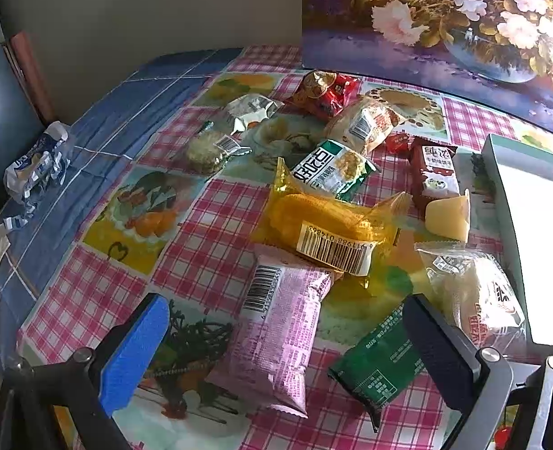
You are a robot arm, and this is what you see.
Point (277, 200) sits 194 millimetres from the camera.
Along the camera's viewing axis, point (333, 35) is 353 millimetres out.
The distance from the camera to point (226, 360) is 148 millimetres.
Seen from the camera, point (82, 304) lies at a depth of 208 millimetres.
